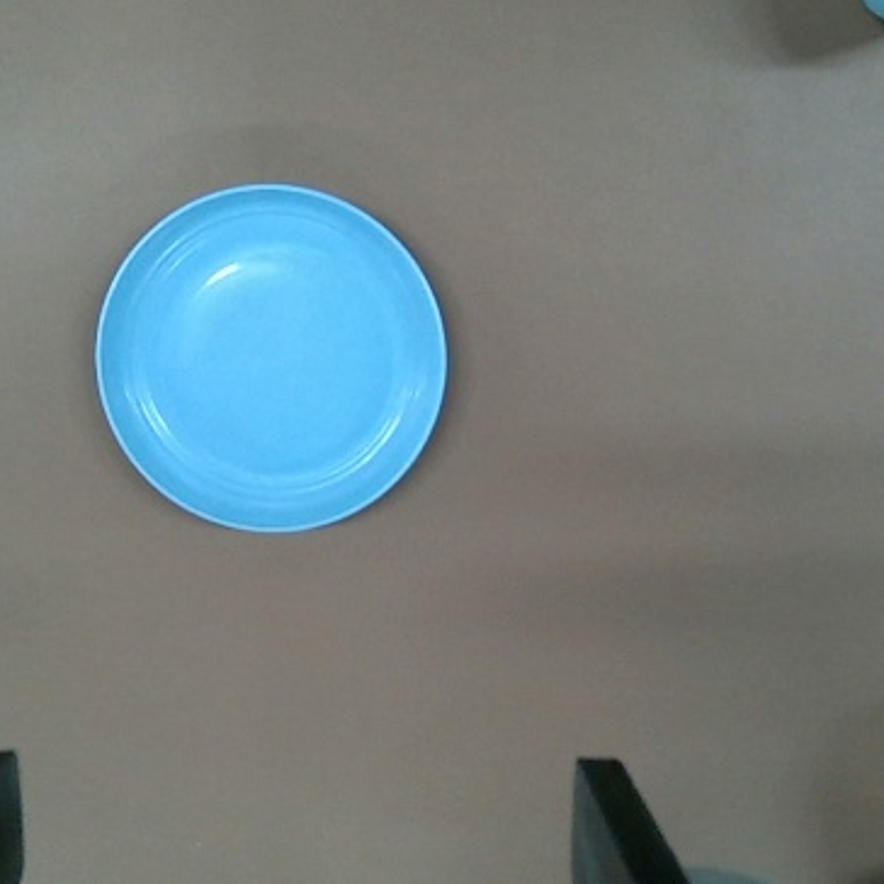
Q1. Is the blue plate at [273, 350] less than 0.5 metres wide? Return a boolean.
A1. True

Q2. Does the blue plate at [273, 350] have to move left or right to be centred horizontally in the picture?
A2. right

